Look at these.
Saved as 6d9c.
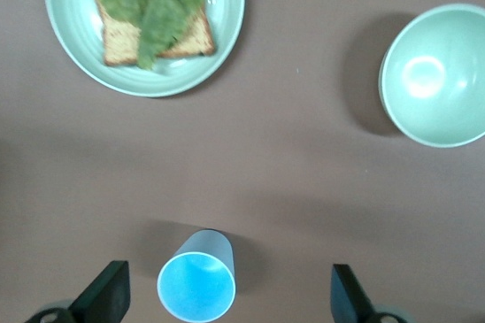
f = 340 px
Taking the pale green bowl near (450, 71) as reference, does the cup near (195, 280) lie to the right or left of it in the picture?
Left.
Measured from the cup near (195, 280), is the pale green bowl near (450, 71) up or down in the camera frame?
Up.
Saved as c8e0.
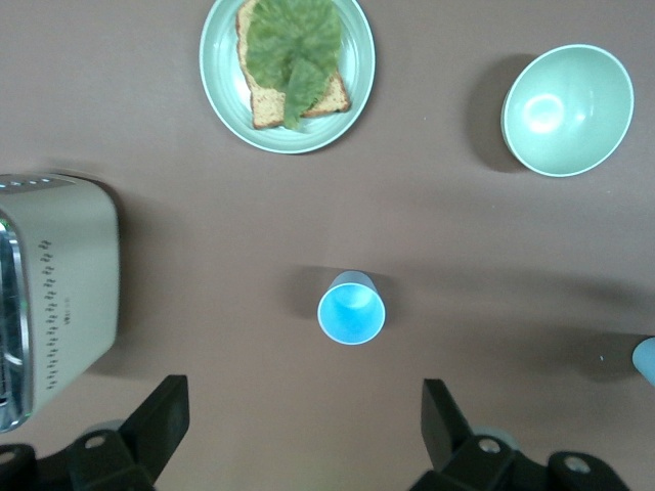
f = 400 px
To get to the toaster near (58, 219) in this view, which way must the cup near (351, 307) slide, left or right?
Left.
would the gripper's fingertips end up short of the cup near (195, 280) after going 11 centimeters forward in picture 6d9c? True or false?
True.
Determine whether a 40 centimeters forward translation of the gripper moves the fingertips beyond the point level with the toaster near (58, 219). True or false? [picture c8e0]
True.
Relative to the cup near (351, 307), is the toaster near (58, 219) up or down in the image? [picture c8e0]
Up.
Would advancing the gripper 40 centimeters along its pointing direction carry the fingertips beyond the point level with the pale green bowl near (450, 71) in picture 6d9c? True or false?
True.
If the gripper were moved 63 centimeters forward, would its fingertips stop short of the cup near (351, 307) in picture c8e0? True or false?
False.
